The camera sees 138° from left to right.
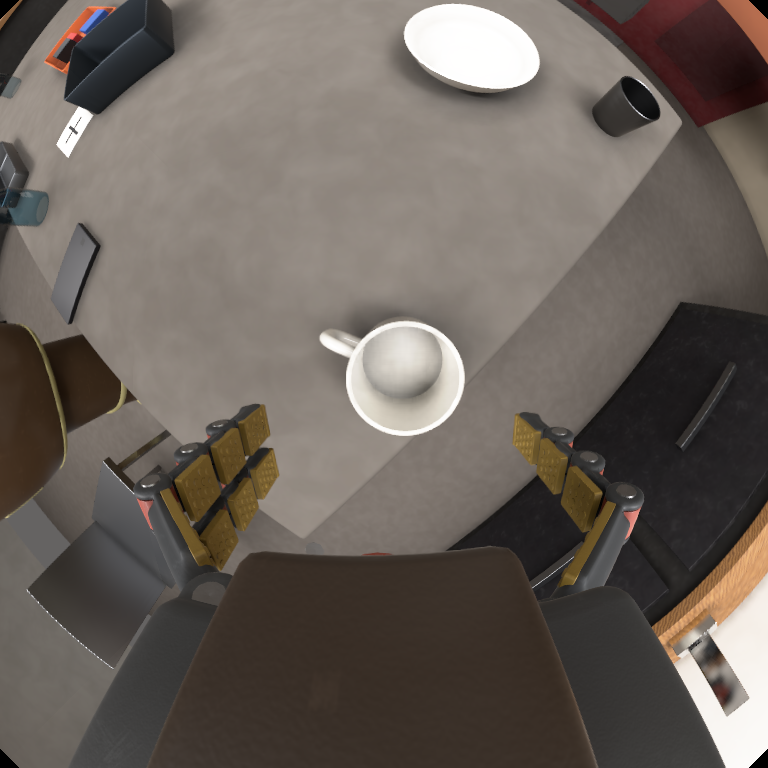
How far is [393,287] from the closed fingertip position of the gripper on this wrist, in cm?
21.1

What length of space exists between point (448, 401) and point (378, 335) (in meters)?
0.109

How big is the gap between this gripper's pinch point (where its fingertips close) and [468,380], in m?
0.216

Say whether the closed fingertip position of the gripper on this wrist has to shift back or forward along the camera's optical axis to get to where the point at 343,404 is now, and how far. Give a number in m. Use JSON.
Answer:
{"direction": "forward", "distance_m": 0.203}

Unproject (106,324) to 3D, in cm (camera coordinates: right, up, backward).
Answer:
(-41.9, 9.0, -34.8)

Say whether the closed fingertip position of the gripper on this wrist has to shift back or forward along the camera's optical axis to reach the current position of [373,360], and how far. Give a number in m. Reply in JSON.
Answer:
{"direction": "forward", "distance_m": 0.182}

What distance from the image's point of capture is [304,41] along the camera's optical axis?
0.235 m

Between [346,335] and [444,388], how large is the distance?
0.112 meters

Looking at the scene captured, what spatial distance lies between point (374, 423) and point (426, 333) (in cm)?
12.1

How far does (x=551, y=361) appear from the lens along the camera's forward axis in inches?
43.71

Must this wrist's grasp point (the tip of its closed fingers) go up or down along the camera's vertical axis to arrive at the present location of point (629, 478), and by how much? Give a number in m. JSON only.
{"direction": "down", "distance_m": 0.283}

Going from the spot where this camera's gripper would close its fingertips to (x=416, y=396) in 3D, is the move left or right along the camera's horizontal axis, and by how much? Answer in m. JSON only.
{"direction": "right", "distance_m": 0.032}

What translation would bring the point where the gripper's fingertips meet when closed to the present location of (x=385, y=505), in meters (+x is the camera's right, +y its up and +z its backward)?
(0.002, -0.493, -1.135)

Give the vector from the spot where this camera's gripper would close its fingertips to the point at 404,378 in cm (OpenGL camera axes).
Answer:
(1.8, 3.4, -18.7)

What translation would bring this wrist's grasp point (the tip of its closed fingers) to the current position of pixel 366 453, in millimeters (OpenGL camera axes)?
(-26, -58, -220)

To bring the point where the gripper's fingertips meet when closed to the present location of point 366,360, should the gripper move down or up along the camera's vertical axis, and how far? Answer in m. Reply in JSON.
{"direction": "up", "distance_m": 0.054}

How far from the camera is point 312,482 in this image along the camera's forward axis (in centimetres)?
40.2

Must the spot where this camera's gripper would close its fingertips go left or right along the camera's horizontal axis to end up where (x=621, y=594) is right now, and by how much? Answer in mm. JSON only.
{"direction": "right", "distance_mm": 36}

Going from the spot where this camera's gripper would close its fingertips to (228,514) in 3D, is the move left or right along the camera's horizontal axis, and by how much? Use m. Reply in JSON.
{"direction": "left", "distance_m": 0.069}

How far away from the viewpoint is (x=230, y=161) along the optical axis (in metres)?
0.290
